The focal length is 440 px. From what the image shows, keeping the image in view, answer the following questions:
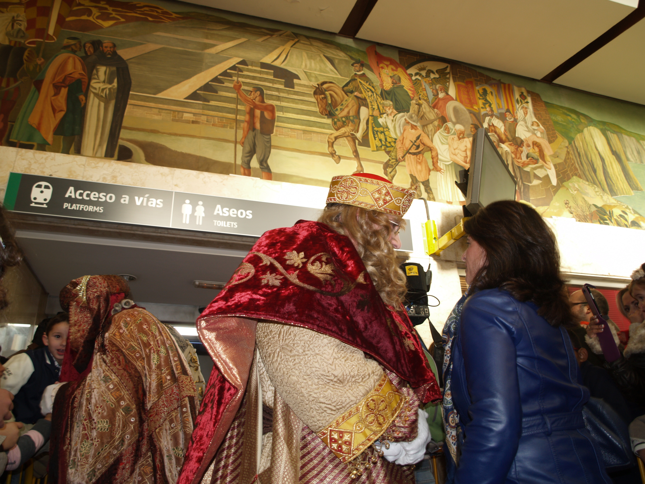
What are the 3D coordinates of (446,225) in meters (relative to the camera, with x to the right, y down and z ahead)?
(1.29, -0.17, 4.54)

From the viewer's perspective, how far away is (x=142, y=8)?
4.68 meters

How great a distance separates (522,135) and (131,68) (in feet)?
15.5

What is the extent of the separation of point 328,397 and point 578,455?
28.8 inches

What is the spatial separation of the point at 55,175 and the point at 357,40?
389 cm

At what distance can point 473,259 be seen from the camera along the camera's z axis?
169 cm

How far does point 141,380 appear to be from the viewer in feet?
7.32

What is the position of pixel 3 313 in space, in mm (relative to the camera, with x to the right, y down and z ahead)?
(-2793, 628, 3828)

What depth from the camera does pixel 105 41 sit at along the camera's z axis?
171 inches

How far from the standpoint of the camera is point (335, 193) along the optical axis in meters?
2.02

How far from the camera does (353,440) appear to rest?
1.18 m

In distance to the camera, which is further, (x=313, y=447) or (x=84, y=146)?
(x=84, y=146)

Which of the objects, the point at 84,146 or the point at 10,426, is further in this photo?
the point at 84,146

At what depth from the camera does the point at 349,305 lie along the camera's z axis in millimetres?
1348

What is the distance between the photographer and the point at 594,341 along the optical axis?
2.77 m

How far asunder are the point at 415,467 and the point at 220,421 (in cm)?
67

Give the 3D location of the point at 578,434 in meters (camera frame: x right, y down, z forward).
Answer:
(0.76, 0.57, 1.29)

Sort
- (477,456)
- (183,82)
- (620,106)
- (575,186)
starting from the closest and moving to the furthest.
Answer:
(477,456)
(183,82)
(575,186)
(620,106)

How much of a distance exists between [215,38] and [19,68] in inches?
75.3

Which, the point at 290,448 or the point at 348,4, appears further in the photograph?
the point at 348,4

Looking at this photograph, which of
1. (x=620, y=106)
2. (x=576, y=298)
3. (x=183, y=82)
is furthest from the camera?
(x=620, y=106)

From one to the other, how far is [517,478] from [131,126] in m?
4.01

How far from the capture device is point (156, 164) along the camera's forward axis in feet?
12.7
